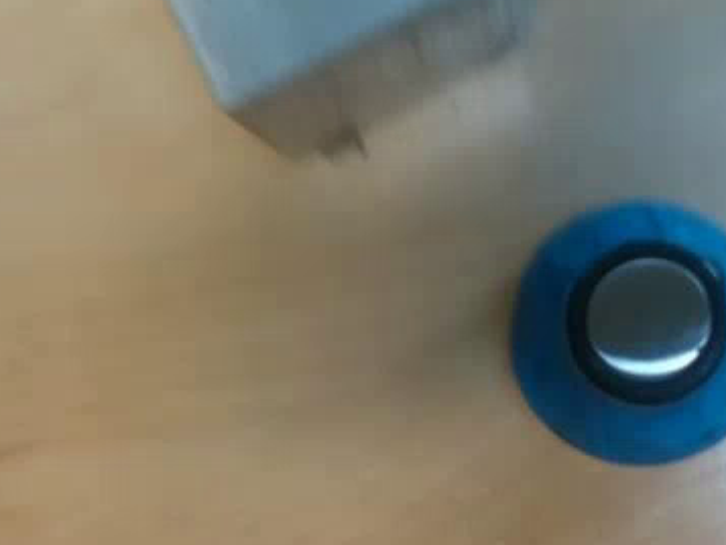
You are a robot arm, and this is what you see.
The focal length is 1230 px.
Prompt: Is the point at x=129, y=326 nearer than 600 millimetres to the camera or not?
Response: yes

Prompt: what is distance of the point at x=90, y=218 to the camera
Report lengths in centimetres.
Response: approximately 26.3 centimetres

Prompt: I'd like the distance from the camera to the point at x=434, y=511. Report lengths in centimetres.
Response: approximately 24.6 centimetres

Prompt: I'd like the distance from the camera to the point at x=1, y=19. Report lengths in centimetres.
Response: approximately 26.8 centimetres

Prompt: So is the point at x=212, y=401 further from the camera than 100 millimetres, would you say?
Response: yes

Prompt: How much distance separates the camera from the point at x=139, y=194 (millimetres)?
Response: approximately 261 millimetres

